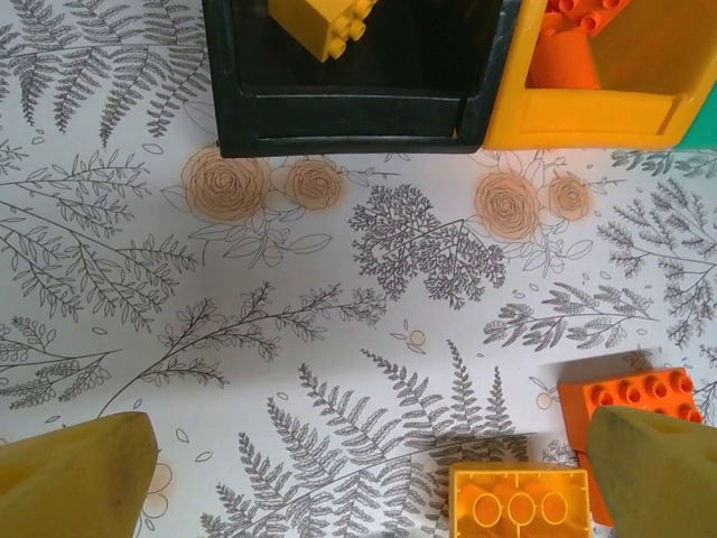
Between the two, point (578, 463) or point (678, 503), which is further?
point (578, 463)

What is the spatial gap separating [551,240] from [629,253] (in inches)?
2.04

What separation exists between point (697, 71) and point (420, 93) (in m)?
0.147

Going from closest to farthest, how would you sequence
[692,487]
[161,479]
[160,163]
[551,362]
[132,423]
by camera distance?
1. [692,487]
2. [132,423]
3. [161,479]
4. [160,163]
5. [551,362]

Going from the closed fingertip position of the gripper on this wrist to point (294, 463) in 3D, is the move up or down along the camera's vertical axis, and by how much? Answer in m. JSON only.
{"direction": "down", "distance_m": 0.048}

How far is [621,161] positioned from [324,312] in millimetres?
207

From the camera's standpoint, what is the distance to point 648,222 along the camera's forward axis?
0.261 m

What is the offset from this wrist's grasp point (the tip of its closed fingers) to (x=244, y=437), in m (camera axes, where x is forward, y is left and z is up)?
(0.089, 0.051, -0.036)

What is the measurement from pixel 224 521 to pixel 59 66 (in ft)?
0.699

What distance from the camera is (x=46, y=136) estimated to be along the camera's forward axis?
0.190m

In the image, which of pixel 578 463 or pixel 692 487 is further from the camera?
pixel 578 463

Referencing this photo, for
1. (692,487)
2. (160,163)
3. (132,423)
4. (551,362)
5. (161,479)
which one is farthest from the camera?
(551,362)

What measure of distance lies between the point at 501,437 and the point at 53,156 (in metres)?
0.241

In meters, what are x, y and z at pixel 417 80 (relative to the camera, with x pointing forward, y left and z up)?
(0.239, -0.030, 0.104)

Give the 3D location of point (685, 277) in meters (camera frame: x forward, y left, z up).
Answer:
(0.258, -0.193, -0.005)

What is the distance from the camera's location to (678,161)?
0.278m

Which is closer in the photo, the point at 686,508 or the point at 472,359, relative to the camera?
the point at 686,508

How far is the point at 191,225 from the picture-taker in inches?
7.74

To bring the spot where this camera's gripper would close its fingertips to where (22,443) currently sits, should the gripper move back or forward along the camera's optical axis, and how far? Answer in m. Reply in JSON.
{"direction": "back", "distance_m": 0.017}

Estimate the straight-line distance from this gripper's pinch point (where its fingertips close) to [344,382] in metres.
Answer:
0.106

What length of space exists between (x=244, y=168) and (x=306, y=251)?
0.050m

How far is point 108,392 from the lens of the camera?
0.174 metres

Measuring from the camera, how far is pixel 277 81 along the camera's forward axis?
8.65 inches

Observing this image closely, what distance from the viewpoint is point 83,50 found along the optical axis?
0.664 ft

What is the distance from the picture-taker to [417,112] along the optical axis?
0.190m

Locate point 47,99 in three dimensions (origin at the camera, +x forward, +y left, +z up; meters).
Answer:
(0.194, 0.141, 0.076)

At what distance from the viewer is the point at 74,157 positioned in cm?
19.1
